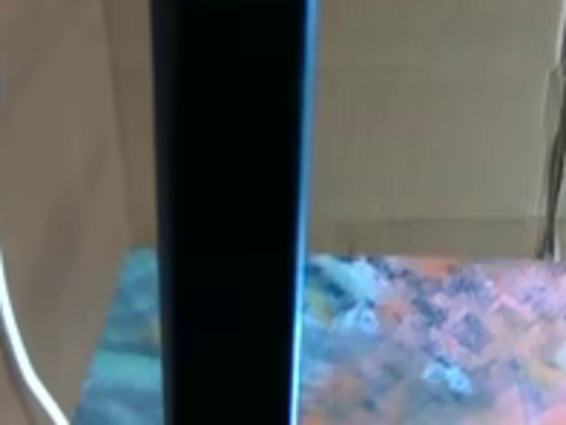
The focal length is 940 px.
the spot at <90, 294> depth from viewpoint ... 82.7 cm.
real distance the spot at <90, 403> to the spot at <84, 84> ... 47.0 cm.
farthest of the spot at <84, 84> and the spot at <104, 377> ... The spot at <104, 377>.
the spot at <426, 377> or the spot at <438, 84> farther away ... The spot at <426, 377>.
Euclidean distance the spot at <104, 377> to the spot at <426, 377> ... 37.5 cm.
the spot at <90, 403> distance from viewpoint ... 111.3 cm.
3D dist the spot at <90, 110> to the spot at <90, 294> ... 16.3 cm.
